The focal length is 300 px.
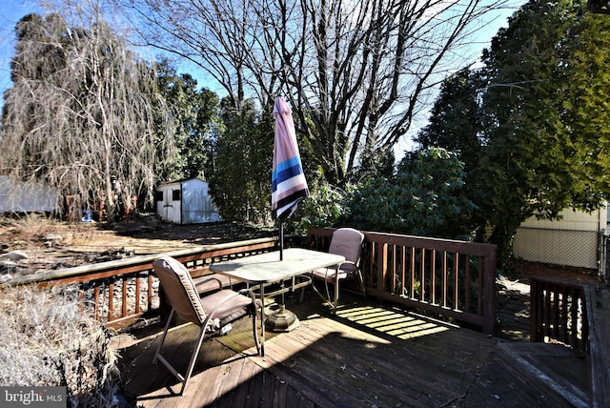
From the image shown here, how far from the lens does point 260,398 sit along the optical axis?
6.75 feet

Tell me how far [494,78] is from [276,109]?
16.1 feet

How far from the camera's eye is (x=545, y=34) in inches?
200

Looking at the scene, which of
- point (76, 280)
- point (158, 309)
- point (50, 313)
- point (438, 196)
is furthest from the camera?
point (438, 196)

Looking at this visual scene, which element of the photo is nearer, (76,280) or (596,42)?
(76,280)

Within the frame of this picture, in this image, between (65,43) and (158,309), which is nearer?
(158,309)

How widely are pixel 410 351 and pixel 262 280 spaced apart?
58.2 inches

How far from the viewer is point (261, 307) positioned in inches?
104

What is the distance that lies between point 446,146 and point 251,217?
301 inches

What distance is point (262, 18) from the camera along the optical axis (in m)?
7.79

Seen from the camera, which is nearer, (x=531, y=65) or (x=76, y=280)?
(x=76, y=280)

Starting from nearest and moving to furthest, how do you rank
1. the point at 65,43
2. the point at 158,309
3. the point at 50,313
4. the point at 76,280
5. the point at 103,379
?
the point at 103,379 < the point at 50,313 < the point at 76,280 < the point at 158,309 < the point at 65,43

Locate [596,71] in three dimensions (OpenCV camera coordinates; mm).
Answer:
(4440, -2028, 4598)

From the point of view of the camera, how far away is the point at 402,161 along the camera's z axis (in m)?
6.64

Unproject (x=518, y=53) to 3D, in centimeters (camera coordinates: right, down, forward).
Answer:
(371, -262, 526)

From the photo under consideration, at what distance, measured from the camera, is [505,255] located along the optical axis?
6.57m

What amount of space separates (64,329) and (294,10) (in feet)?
27.7

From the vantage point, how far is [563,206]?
5.20 m

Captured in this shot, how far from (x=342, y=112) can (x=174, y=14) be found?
5.31m

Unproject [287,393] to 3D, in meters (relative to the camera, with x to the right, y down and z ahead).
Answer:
(-0.12, 1.33, 2.11)

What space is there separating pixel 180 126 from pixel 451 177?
1572 centimetres

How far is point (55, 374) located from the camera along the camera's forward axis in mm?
1515

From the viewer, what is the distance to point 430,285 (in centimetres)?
391
